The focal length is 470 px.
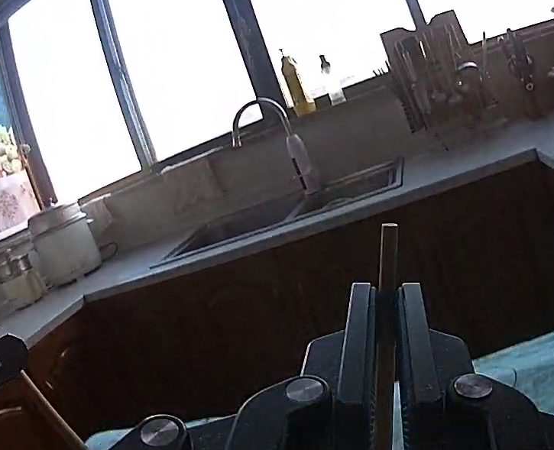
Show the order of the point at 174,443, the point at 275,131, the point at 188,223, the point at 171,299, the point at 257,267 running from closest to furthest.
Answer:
the point at 174,443 < the point at 257,267 < the point at 171,299 < the point at 275,131 < the point at 188,223

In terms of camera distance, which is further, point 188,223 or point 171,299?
point 188,223

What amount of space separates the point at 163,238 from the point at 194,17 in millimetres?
933

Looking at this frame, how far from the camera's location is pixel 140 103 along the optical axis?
6.704 feet

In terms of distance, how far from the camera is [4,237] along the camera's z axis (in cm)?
194.5

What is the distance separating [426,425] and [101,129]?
227.3 centimetres

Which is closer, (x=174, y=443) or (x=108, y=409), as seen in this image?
(x=174, y=443)

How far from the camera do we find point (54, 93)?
2146 mm

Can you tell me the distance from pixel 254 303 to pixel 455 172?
2.101 feet

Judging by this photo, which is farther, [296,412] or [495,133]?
[495,133]

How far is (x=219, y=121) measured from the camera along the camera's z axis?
1957 mm

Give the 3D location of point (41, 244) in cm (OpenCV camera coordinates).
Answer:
(-96.3, 9.8, 174.3)

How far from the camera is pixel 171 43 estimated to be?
75.88 inches

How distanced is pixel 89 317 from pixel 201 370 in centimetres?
41.3

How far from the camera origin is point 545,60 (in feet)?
4.136

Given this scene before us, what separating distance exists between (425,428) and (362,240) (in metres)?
1.103

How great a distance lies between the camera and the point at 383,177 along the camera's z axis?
52.43 inches

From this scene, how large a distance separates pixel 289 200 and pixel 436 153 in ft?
1.735

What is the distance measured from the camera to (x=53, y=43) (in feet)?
6.822

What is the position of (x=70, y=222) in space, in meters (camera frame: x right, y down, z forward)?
(-0.844, 0.009, 1.785)

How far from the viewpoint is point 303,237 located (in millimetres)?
1197

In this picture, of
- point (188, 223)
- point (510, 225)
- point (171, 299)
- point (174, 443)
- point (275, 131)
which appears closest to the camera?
point (174, 443)

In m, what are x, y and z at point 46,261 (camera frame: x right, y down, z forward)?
(-0.941, 0.165, 1.741)
